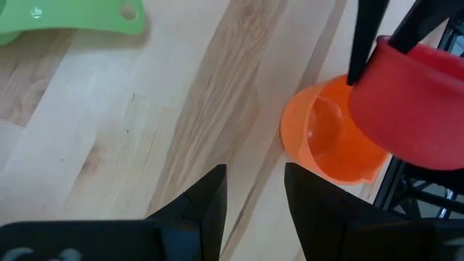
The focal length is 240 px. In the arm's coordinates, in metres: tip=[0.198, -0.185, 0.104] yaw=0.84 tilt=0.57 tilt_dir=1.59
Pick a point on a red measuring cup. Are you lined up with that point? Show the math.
Red measuring cup: pixel (413, 109)
Going straight down, the gripper lands at: (197, 159)
Gap right in the picture ≈ 0.073 m
Gap up in the picture ≈ 0.031 m
Picture right, in the arm's axes = (cos(yaw), sin(yaw)) = (cos(0.84), sin(0.84)) = (0.667, 0.745)
Picture up, in the arm's axes = (-sin(yaw), cos(yaw)) = (-0.745, 0.667)
Move = gap right × picture right + gap up × picture up = 0.073 × (0.667, 0.745) + 0.031 × (-0.745, 0.667) = (0.026, 0.075) m
New position = tip + move = (0.198, -0.185) + (0.026, 0.075) = (0.224, -0.110) m
Length of the move = √(0.026² + 0.075²) = 0.079 m
Lined up (within 0.02 m)? 0.079 ≥ 0.02, so no
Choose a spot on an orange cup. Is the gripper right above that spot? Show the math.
Orange cup: pixel (323, 141)
Going straight down, the gripper lands at: (197, 159)
Gap right in the picture ≈ 0.125 m
Gap up in the picture ≈ 0.014 m
Picture right, in the arm's axes = (cos(yaw), sin(yaw)) = (cos(0.84), sin(0.84)) = (0.667, 0.745)
Picture up, in the arm's axes = (-sin(yaw), cos(yaw)) = (-0.745, 0.667)
Move = gap right × picture right + gap up × picture up = 0.125 × (0.667, 0.745) + 0.014 × (-0.745, 0.667) = (0.073, 0.102) m
New position = tip + move = (0.198, -0.185) + (0.073, 0.102) = (0.271, -0.083) m
Length of the move = √(0.073² + 0.102²) = 0.125 m
Lined up (within 0.02 m)? 0.125 ≥ 0.02, so no
